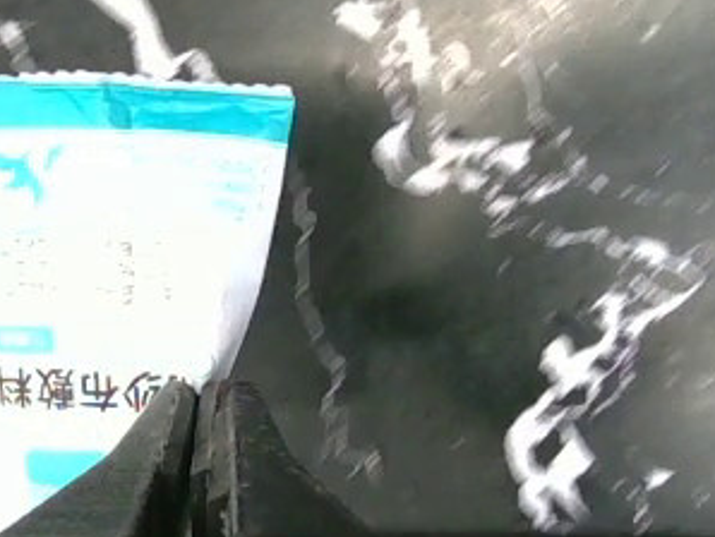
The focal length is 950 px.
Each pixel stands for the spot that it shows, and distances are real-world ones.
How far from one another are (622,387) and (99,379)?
0.111 meters

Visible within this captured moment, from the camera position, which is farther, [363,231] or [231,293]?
[363,231]

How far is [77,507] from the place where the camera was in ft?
0.290

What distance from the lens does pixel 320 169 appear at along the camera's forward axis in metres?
0.208

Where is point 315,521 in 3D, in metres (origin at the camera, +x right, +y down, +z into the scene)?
(-0.004, 0.023, 0.087)

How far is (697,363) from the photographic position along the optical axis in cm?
20.0

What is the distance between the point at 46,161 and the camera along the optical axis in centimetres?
14.3

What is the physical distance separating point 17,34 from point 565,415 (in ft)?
0.497

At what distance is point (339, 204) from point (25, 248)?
79 mm

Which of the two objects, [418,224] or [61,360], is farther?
[418,224]

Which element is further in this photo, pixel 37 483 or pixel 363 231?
pixel 363 231

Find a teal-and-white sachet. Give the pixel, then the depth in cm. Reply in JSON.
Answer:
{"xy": [111, 272], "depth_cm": 14.6}

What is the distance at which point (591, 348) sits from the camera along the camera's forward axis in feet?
0.669

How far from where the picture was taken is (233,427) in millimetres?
116

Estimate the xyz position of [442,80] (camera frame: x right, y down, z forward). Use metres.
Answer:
(0.017, -0.039, 0.198)

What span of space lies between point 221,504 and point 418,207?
120 mm

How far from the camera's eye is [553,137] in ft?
0.646

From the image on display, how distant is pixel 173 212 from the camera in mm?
143
